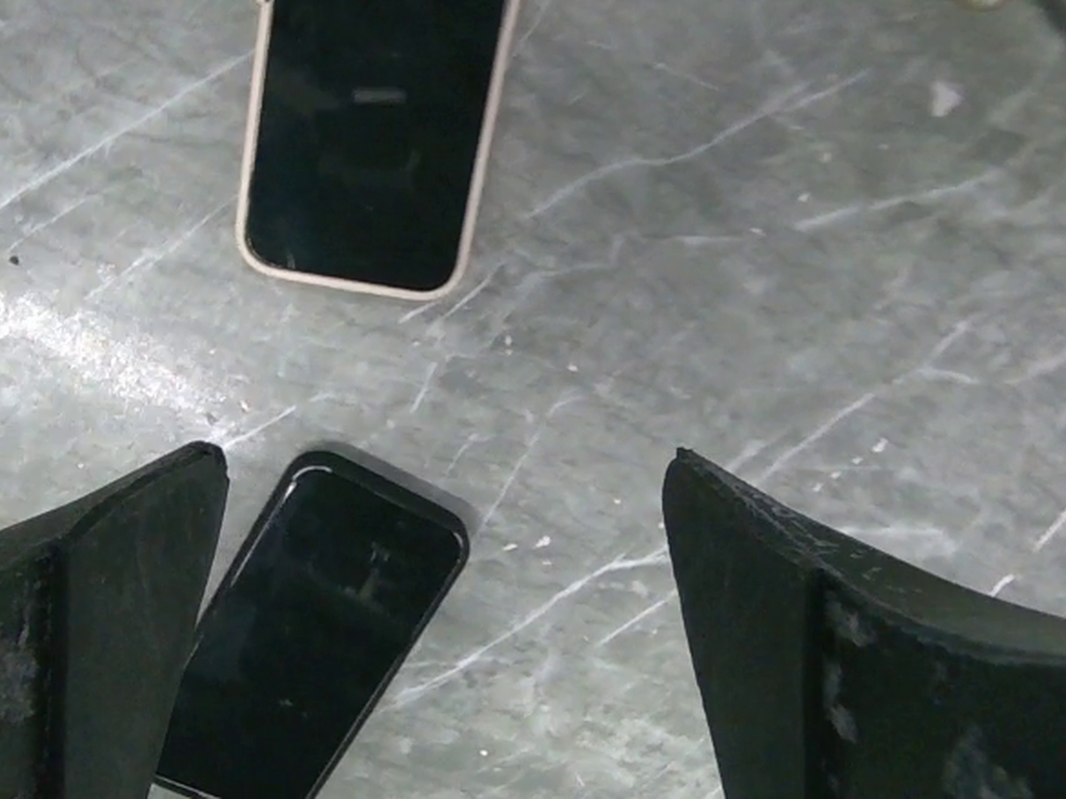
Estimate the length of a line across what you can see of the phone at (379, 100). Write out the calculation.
True size ≈ 7.7 cm
Edge pixels: (251, 84), (494, 115)
Size in pixels = √((494 - 251)² + (115 - 84)²) = 245 px
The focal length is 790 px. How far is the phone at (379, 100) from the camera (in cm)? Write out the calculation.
Depth = focal length × true size / size in pixels = 790 × 7.7 / 245 = 24.8 cm
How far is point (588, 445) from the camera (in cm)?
30.2
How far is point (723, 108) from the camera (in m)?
0.273
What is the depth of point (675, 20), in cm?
26.3
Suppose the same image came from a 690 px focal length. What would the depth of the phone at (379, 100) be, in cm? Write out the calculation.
Depth = focal length × true size / size in pixels = 690 × 7.7 / 245 = 21.7 cm
